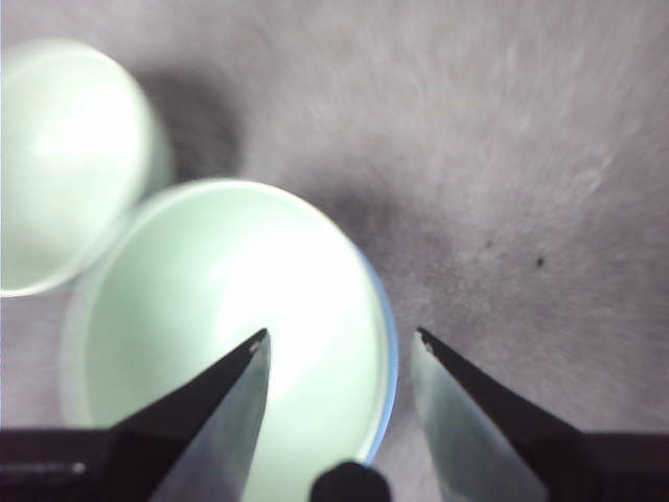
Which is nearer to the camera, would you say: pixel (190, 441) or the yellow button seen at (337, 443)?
Not in this picture.
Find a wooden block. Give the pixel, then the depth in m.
Not in frame.
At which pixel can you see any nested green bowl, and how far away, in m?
(221, 315), 0.24m
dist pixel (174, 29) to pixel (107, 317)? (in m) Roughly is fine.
Approx. 0.21m.
